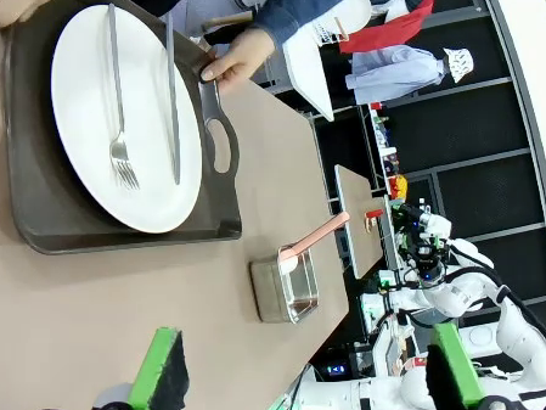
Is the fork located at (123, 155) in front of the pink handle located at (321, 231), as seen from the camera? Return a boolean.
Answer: true
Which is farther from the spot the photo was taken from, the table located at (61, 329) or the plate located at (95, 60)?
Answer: That would be the plate.
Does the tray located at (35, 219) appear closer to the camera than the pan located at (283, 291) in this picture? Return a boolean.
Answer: true
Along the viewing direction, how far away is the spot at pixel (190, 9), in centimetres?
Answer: Depth: 261.4 cm.
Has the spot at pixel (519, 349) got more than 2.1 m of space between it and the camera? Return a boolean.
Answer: false
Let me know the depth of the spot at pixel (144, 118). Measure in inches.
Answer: Estimated at 19.0 in.
